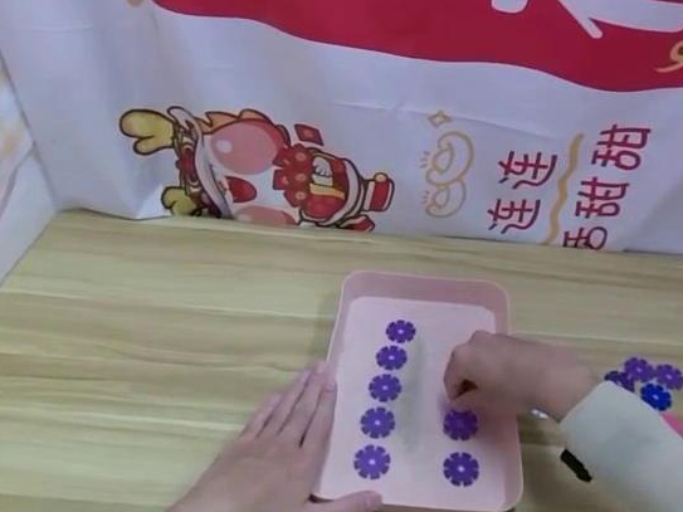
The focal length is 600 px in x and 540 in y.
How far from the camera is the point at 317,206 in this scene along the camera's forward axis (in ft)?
2.640

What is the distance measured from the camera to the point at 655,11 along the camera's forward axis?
532 millimetres

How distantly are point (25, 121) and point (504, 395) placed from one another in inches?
23.57

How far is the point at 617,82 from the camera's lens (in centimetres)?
60.6

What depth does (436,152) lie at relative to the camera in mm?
697

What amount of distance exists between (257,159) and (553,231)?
0.398 metres

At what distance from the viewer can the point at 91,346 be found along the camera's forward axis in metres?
0.697

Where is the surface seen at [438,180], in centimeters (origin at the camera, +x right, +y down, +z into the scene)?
(11.9, -10.2, 72.8)

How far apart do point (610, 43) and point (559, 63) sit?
2.19 inches

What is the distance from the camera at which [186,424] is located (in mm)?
629

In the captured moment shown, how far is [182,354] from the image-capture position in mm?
687

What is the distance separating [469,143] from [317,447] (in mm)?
392

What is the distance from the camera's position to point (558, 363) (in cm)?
47.7

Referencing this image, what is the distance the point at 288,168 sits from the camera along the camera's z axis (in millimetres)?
757

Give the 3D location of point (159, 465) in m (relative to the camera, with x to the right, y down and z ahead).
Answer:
(-0.159, 0.205, 0.602)

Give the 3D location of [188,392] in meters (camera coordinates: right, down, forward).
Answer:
(-0.149, 0.148, 0.657)
